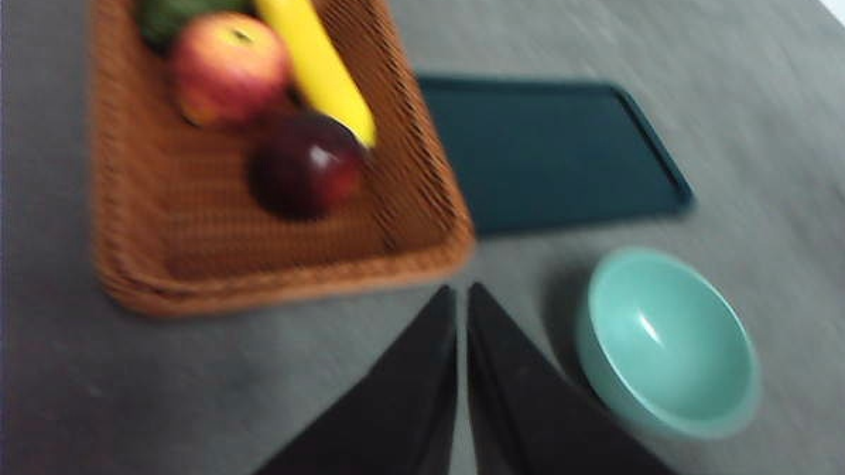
The approach depth from the fingertips to the red-orange fruit is about 26.5 cm.
The displacement from the fingertips to the teal bowl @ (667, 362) in the end-effector frame is 14.4 cm right, 22.9 cm down and 26.9 cm forward.
The brown wicker basket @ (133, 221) lies ahead of the gripper tips, along the gripper axis, by 18.0 cm.
Measured along the approach axis, the fingertips are short of the flat dark tray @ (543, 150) by 41.1 cm.
The forward distance from the fingertips along the tool axis to the yellow banana is 33.8 cm.
The lateral offset of the dark maroon plum from the gripper fingertips is 8.9 cm left.
